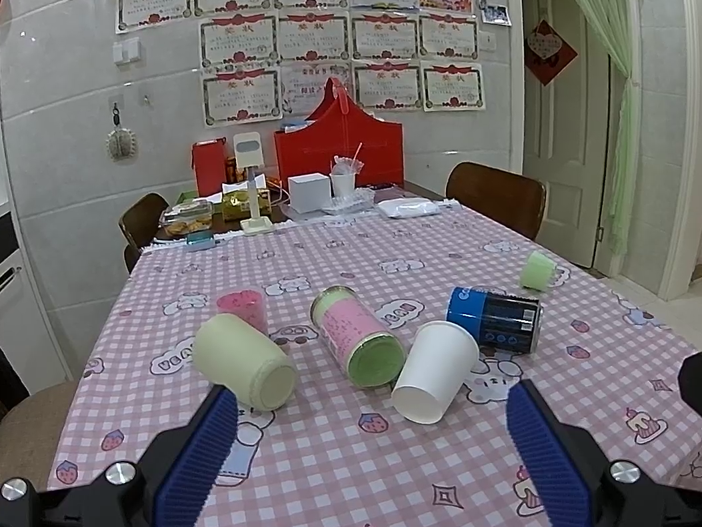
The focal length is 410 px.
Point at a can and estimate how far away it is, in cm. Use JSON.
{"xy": [368, 352], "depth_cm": 41.0}
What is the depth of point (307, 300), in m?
0.628
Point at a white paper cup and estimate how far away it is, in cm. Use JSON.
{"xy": [442, 355], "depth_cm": 38.4}
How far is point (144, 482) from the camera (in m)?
0.071
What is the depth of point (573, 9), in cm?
183.6
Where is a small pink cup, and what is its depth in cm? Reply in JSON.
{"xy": [246, 304], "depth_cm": 47.7}
